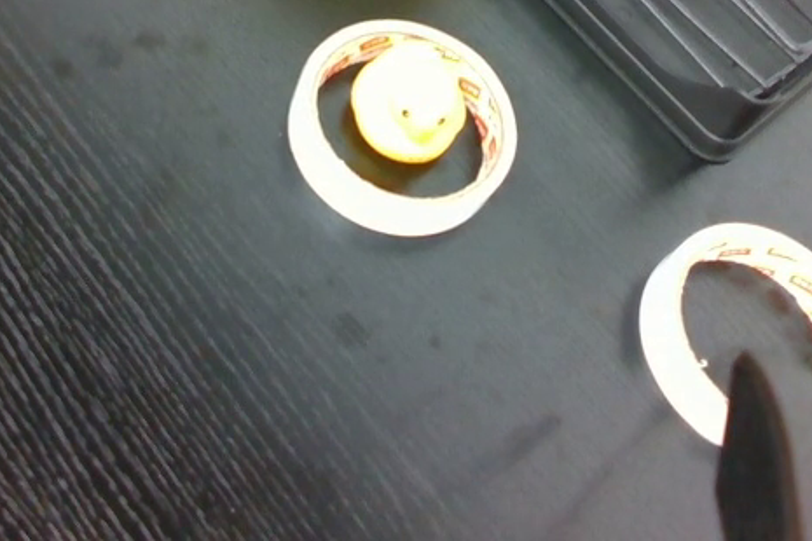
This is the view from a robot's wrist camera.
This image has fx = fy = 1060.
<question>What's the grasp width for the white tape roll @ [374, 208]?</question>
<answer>Close to 9.4 cm.</answer>
